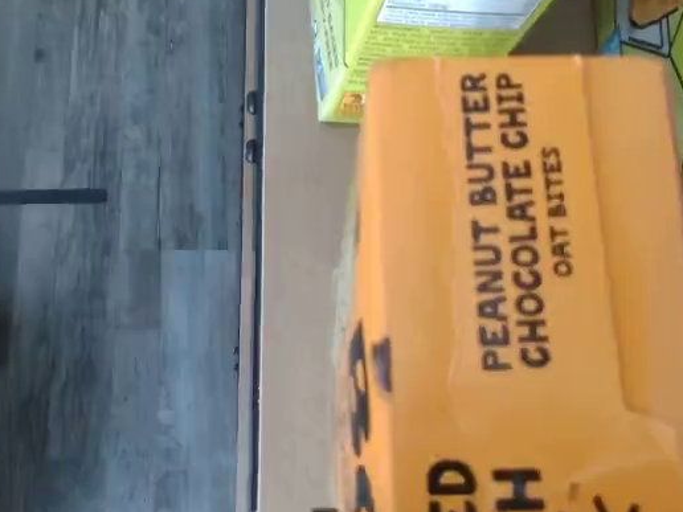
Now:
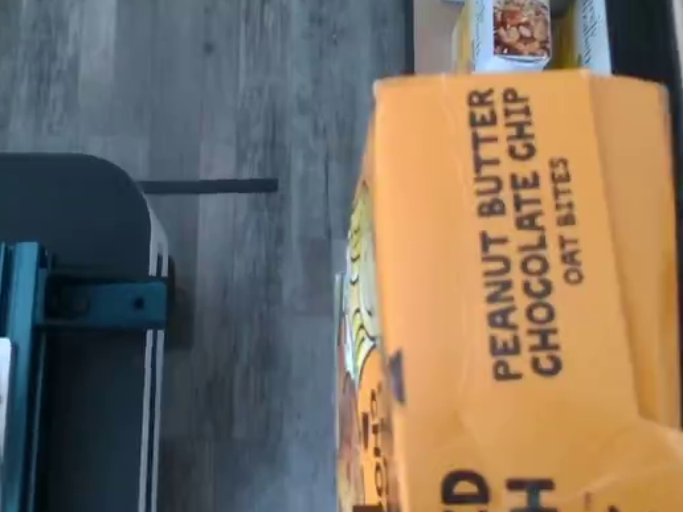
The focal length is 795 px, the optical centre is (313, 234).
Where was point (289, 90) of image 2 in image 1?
[122, 99]
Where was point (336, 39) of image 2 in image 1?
[174, 48]
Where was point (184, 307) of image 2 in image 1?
[1, 322]
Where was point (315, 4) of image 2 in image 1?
[153, 13]
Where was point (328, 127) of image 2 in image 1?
[162, 137]
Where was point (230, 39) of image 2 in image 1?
[63, 45]
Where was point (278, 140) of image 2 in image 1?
[109, 150]
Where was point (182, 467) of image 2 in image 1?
out of view
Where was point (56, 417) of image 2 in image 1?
out of view
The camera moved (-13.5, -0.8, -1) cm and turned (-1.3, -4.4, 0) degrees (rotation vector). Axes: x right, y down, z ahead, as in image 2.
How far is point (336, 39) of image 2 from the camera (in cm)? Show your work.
Same point in image 1: (174, 48)
Lens distortion: small
Corrected for the turn = (174, 48) rotated by (1.3, 4.4, 0) degrees = (236, 31)
Parallax in x = 236 - 336 = -100 px
Pixels from centre = 236 - 313 = -77 px
Depth = (focal length * move right - pixels from centre * move ahead) / parallax = (795 * (-13.5) - (-77) * (-1)) / (-100) = (-10732.5 - 77) / (-100) = -10809.5 / (-100) = 108.1 cm
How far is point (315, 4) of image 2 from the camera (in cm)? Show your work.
Same point in image 1: (153, 13)
Lens distortion: small
Corrected for the turn = (153, 13) rotated by (1.3, 4.4, 0) degrees = (215, -4)
Parallax in x = 215 - 315 = -100 px
Pixels from centre = 215 - 313 = -98 px
Depth = (focal length * move right - pixels from centre * move ahead) / parallax = (795 * (-13.5) - (-98) * (-1)) / (-100) = (-10732.5 - 98) / (-100) = -10830.5 / (-100) = 108.3 cm
